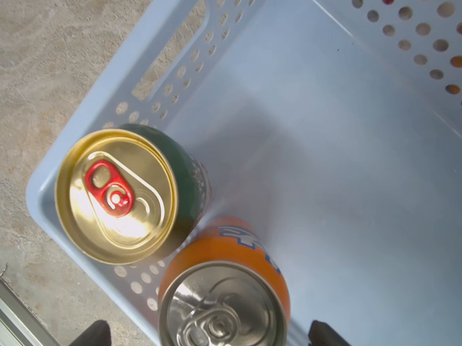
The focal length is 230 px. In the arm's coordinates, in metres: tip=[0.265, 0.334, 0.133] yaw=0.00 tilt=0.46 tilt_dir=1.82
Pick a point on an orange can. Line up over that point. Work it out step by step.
Orange can: at (224, 300)
Spot straight below the gripper: (210, 328)
Error right in the picture ≈ 0.005 m
Error up in the picture ≈ 0.011 m
Picture right, in the arm's axes = (cos(yaw), sin(yaw)) = (cos(0.00), sin(0.00)) = (1.000, 0.000)
Picture up, in the arm's axes = (-sin(yaw), cos(yaw)) = (0.000, 1.000)
Move = error right × picture right + error up × picture up = 0.005 × (1.000, 0.000) + 0.011 × (0.000, 1.000) = (0.005, 0.011) m
Target = tip + move = (0.265, 0.334) + (0.005, 0.011) = (0.270, 0.345) m
Distance to move = √(0.005² + 0.011²) = 0.012 m
Lined up already (within 0.02 m)? 0.012 < 0.02, so yes
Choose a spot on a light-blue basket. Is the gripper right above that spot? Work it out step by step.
Light-blue basket: at (365, 143)
Spot straight below the gripper: (210, 328)
Error right in the picture ≈ 0.115 m
Error up in the picture ≈ 0.095 m
Picture right, in the arm's axes = (cos(yaw), sin(yaw)) = (cos(0.00), sin(0.00)) = (1.000, 0.000)
Picture up, in the arm's axes = (-sin(yaw), cos(yaw)) = (0.000, 1.000)
Move = error right × picture right + error up × picture up = 0.115 × (1.000, 0.000) + 0.095 × (0.000, 1.000) = (0.115, 0.095) m
Target = tip + move = (0.265, 0.334) + (0.115, 0.095) = (0.380, 0.429) m
Distance to move = √(0.115² + 0.095²) = 0.149 m
Lined up (within 0.02 m)? 0.149 ≥ 0.02, so no
